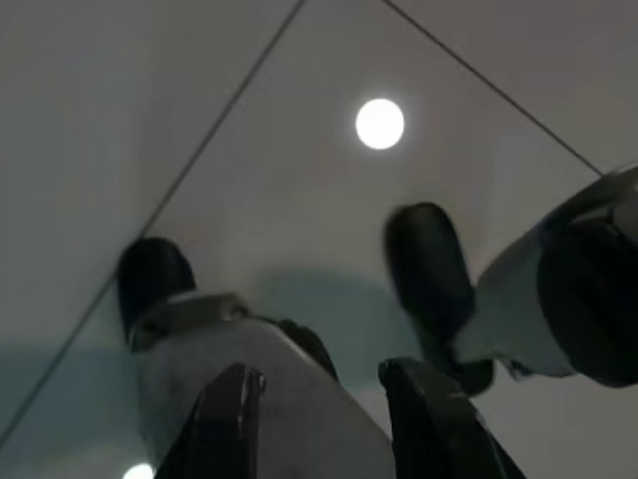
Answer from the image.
<question>Could you check if the spot at pixel (404,163) is closer to the camera than 400 millimetres? True or false?</question>
<answer>false</answer>
<question>Tell me the distance between the camera and the spot at pixel (407,70).</question>
<answer>~659 millimetres</answer>
<question>Distance from the spot at pixel (218,387) to the spot at pixel (209,254)?</question>
<answer>~515 millimetres</answer>
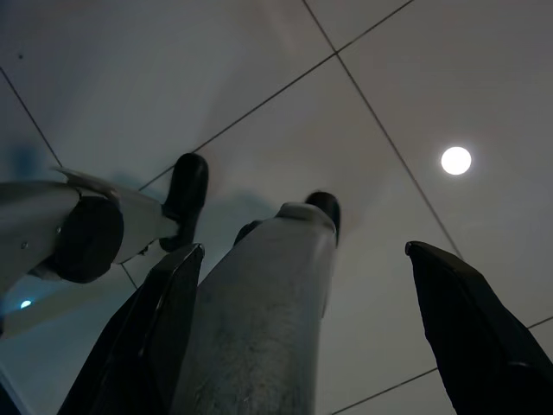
<question>Could you check if the spot at pixel (238,204) is closer to the camera than 390 millimetres? True or false?</question>
<answer>false</answer>
<question>Tell me the distance between the camera and the spot at pixel (124,316).</question>
<answer>~76 millimetres</answer>
<question>Distance from the spot at pixel (397,196) to the spot at pixel (484,300)?</question>
<answer>~520 millimetres</answer>
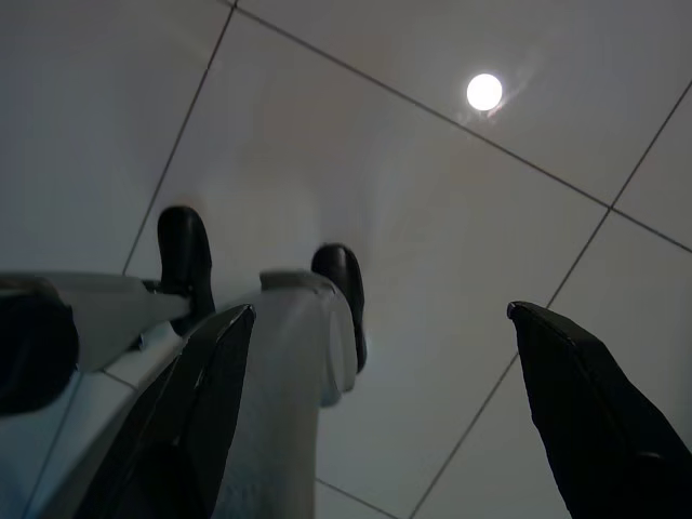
<question>Could you check if the spot at pixel (347,174) is closer to the camera than 200 millimetres? True or false?</question>
<answer>false</answer>
<question>Tell me the distance between the camera and the spot at pixel (533,100).</question>
<answer>~557 millimetres</answer>
<question>Distance from the spot at pixel (330,311) to the spot at pixel (612,421)?</question>
<answer>~228 millimetres</answer>
